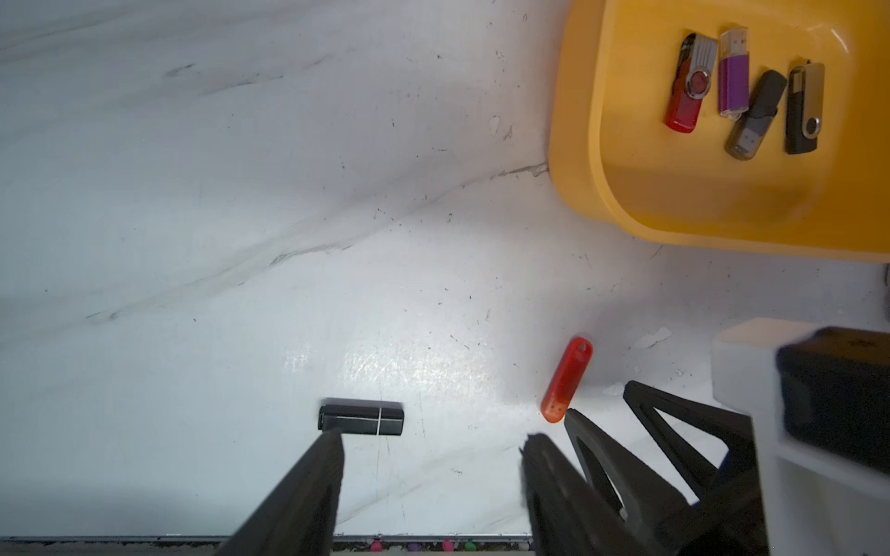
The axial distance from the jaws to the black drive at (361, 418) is 8 cm.
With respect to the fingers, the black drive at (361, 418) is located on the left.
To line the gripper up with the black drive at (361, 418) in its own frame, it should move 5 cm left and 9 cm down.
